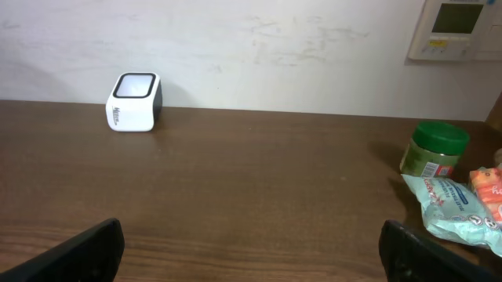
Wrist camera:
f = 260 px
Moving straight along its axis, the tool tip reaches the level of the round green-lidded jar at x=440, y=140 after 25 centimeters.
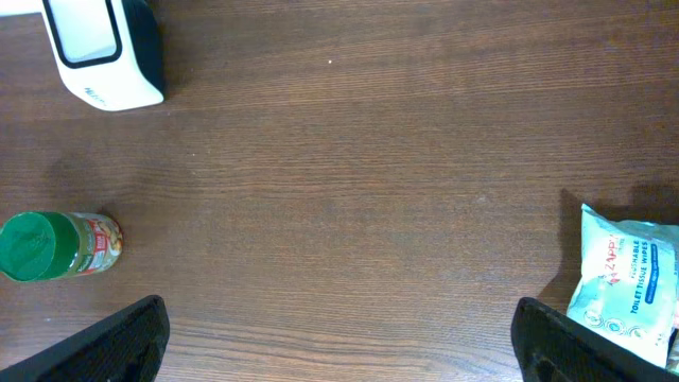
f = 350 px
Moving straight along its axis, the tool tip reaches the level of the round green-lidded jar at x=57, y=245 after 19 centimeters.
